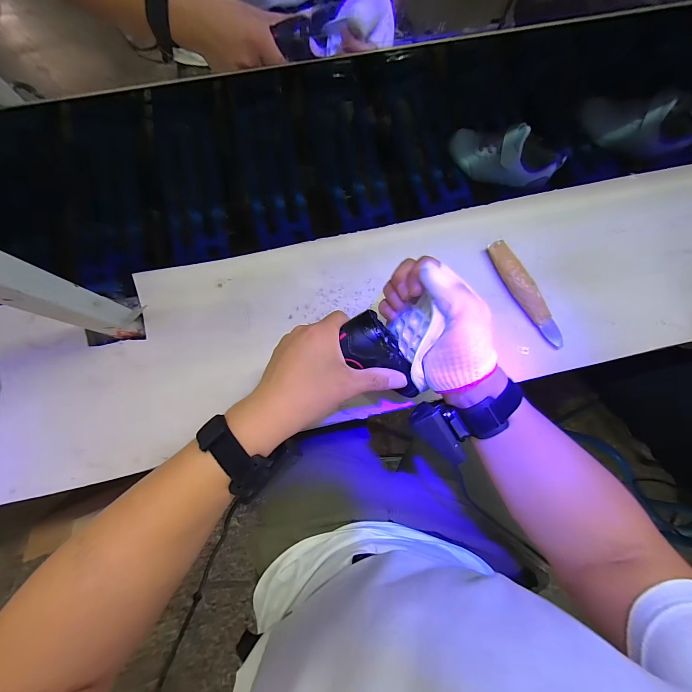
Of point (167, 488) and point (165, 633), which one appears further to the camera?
point (165, 633)

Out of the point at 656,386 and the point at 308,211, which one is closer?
the point at 308,211

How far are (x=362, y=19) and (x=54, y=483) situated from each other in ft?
2.11

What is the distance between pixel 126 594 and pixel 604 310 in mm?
620

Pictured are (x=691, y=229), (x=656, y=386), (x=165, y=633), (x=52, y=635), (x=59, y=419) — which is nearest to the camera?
(x=52, y=635)

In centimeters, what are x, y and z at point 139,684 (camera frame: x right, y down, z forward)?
(-61.9, 101.4, 92.5)

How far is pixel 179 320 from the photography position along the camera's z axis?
1.351ft

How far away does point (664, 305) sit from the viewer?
0.44 meters

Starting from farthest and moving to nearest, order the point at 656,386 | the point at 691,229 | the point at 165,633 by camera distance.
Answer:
the point at 165,633 → the point at 656,386 → the point at 691,229

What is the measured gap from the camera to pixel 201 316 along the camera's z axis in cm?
41.4

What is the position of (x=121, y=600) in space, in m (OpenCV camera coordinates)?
(-0.153, 0.174, 0.210)

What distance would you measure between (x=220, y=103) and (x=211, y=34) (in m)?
0.17

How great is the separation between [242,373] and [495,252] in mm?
386

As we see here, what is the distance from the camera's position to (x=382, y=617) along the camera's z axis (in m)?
0.24

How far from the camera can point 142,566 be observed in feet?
0.73

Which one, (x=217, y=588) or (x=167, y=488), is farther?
(x=217, y=588)

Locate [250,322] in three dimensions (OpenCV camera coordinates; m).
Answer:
(-0.129, -0.032, 0.420)

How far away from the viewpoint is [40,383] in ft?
1.31

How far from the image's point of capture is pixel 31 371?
0.40 meters

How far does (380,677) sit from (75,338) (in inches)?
18.87

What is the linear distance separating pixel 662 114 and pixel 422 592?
30.35 inches

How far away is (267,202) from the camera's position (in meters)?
0.53

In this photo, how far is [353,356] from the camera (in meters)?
0.29
